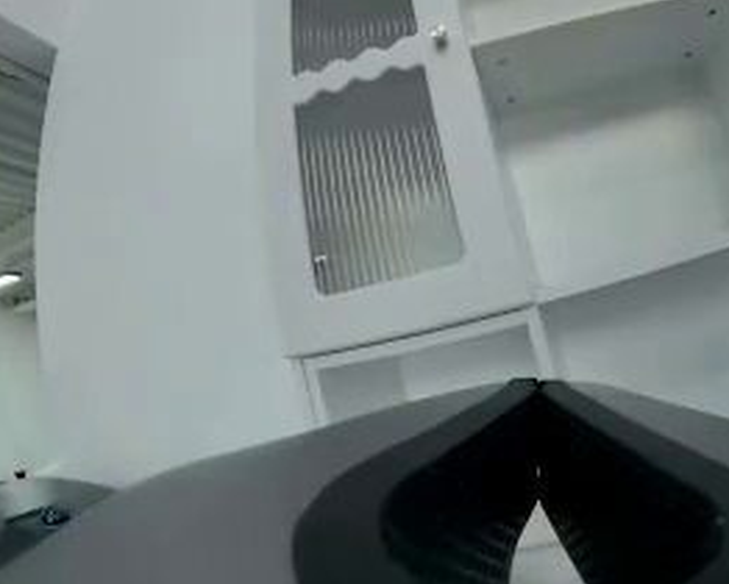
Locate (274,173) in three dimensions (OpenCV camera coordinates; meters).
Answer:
(-0.118, -0.144, 0.541)

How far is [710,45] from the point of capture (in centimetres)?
41.5

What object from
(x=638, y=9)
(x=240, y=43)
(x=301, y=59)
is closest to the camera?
(x=638, y=9)

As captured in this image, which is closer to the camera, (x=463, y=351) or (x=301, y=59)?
(x=301, y=59)

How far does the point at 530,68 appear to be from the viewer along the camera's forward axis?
1.610 ft

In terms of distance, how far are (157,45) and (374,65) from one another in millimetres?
880

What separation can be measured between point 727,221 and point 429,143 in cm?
49.9

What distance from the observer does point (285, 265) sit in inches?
20.97

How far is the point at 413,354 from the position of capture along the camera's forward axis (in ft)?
2.372

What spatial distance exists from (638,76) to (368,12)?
453 mm

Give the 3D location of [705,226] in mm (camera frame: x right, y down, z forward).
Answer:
(523, -81, 505)

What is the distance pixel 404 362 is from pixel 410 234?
0.317 m

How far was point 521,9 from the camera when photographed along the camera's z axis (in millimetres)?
621

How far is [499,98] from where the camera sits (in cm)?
57.6

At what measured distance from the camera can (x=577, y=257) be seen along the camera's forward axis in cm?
60.2

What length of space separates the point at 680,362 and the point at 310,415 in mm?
540

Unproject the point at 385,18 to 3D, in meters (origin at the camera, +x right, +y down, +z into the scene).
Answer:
(0.005, -0.346, 0.477)

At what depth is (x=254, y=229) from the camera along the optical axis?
857 millimetres

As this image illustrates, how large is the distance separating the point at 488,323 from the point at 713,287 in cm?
41.0

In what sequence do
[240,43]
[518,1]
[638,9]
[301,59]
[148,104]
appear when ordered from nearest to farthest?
[638,9] < [301,59] < [518,1] < [240,43] < [148,104]

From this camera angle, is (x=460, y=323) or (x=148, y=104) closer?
(x=460, y=323)

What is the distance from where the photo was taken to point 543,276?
2.059 feet

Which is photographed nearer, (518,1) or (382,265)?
(382,265)
